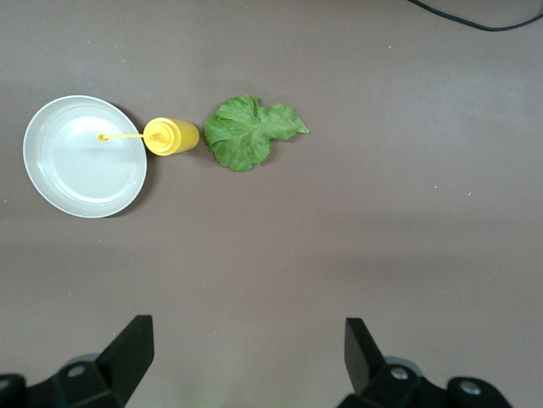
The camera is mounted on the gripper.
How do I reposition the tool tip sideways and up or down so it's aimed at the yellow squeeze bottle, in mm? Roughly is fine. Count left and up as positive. [115, 117]
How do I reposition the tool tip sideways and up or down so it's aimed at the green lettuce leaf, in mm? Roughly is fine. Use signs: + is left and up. [29, 135]
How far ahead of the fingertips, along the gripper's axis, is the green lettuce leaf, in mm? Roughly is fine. 396
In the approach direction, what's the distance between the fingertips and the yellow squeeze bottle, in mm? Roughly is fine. 257
